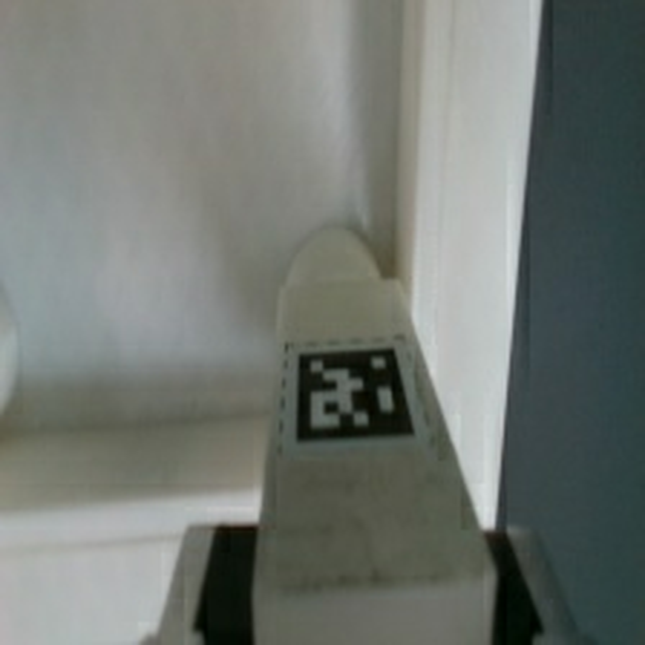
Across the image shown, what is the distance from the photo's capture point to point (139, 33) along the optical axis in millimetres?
124

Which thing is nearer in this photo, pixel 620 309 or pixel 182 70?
pixel 182 70

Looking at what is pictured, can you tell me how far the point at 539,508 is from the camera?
16.8cm

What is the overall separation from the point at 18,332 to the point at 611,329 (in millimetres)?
191

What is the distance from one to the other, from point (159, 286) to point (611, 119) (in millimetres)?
141

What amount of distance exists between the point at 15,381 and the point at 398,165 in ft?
0.401

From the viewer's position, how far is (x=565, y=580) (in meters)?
0.176

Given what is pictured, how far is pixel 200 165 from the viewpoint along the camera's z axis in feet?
0.432

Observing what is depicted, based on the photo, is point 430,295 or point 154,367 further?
point 154,367

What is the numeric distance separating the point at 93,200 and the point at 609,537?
0.191m

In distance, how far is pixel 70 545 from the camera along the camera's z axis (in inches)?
5.01

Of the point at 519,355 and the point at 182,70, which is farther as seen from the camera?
the point at 519,355

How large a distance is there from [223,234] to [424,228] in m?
0.060

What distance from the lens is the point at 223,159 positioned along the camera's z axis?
0.432 feet

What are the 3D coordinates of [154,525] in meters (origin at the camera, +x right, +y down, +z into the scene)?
(-0.048, 0.032, 0.127)

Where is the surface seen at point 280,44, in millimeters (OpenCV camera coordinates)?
(-13, -43, 127)

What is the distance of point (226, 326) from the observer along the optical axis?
14.2 centimetres

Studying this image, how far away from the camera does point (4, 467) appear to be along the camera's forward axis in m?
0.137

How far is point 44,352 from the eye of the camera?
14.0 cm

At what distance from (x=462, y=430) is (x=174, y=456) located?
84 mm

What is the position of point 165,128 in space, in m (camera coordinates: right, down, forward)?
(-0.046, -0.030, 0.129)
